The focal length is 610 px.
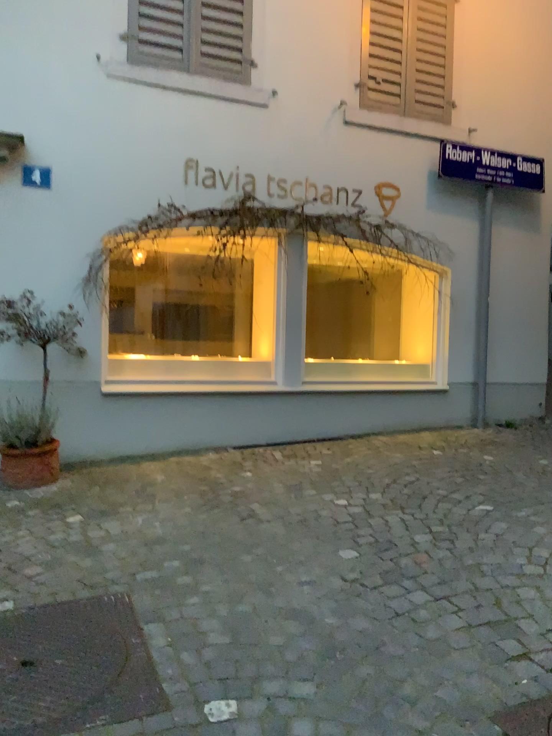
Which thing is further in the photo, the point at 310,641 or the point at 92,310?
the point at 92,310

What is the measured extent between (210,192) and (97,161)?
88 centimetres

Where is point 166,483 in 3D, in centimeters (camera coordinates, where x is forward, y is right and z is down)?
(399, -71, 81)

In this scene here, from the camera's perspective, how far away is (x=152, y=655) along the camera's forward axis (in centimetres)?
212

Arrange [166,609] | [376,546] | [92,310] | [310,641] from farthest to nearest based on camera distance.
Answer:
[92,310], [376,546], [166,609], [310,641]

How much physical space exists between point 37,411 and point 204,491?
4.28ft

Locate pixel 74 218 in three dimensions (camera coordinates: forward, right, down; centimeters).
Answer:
(455, -149, -105)

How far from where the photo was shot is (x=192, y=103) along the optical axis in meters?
4.88

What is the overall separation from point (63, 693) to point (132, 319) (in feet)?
11.0

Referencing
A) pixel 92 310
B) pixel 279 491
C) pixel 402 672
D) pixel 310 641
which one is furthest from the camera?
pixel 92 310

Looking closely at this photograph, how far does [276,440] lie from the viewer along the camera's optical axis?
196 inches

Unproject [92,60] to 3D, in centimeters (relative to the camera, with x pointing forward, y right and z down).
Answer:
(453, -136, -223)

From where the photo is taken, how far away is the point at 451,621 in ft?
7.75

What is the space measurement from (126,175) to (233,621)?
350 centimetres

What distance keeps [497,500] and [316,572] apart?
4.62ft

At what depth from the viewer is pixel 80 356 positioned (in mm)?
4648

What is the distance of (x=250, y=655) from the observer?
2.13 m

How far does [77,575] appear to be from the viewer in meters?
2.70

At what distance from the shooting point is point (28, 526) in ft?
10.7

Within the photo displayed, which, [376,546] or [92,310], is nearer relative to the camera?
[376,546]

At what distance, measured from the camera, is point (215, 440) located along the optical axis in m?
4.90

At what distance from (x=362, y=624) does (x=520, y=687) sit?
585 mm
